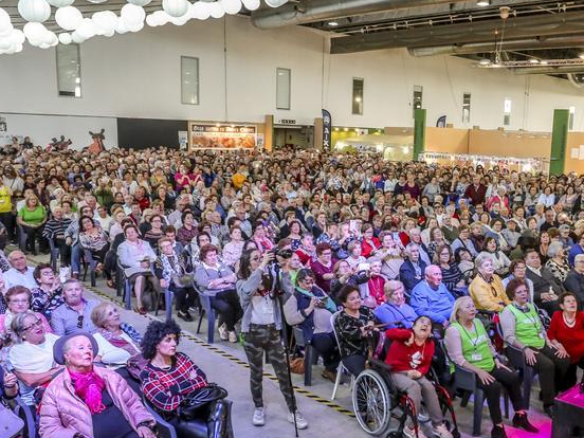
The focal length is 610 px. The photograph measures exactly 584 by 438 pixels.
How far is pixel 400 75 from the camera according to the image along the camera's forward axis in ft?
85.9

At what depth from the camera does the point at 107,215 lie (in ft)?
32.2

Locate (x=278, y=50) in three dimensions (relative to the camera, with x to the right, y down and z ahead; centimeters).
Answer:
(-31, -604, 2292)

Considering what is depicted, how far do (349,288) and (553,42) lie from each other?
1444cm

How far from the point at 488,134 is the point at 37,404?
2064 centimetres

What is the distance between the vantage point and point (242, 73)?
22.4 m

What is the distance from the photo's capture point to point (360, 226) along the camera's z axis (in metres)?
8.16

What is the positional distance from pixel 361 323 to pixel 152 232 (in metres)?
3.77

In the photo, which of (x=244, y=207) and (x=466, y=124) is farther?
(x=466, y=124)

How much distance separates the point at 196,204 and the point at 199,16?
10.3 ft

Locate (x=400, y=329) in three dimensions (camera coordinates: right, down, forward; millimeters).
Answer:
(792, 803, 4298)

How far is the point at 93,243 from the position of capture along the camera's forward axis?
27.5 ft

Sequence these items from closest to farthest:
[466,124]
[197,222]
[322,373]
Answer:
1. [322,373]
2. [197,222]
3. [466,124]

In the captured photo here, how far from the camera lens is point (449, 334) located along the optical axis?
430 cm

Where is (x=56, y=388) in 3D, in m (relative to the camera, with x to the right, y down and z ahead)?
(-1.14, 0.86, 3.25)

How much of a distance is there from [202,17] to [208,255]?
3.60m

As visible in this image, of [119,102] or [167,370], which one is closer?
[167,370]

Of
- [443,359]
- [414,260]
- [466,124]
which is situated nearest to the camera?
[443,359]

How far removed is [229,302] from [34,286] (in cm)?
169

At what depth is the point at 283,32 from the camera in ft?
74.7

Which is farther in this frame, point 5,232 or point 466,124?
point 466,124

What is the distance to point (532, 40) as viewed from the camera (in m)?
16.9

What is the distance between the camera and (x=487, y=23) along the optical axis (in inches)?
615
